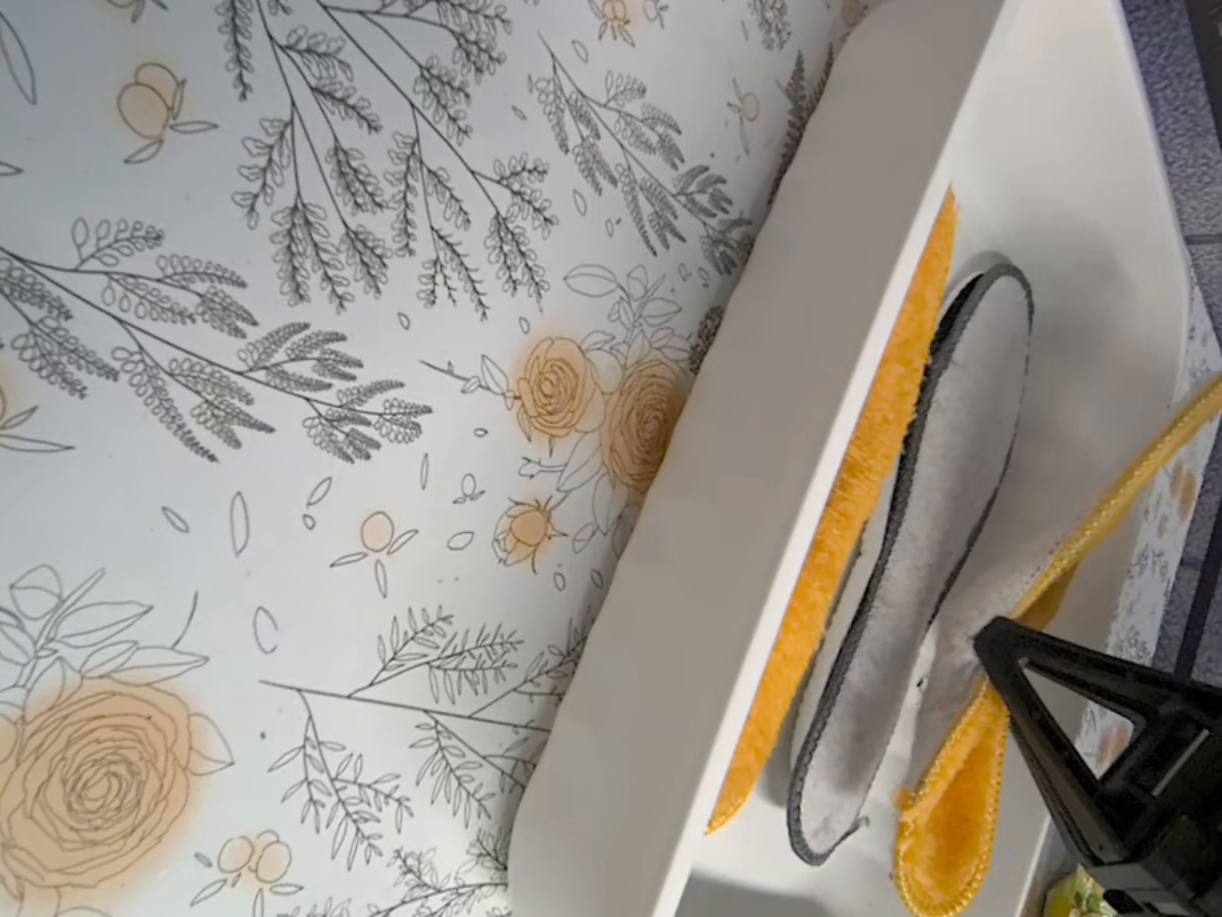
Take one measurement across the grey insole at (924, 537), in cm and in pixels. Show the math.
Actual size ~ 25.3 cm
Edges: (816, 863), (1015, 267)
Apparent size = sqrt((1015 - 816)**2 + (863 - 267)**2) = 628 px
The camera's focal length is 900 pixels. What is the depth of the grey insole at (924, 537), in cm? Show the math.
Distance = focal length * actual size / apparent size = 900 * 25.3 / 628 = 36.3 cm
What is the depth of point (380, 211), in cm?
20.8
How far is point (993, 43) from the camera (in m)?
0.24
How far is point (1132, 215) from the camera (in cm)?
36.5
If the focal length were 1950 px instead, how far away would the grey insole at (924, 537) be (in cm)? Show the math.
Distance = focal length * actual size / apparent size = 1950 * 25.3 / 628 = 78.6 cm
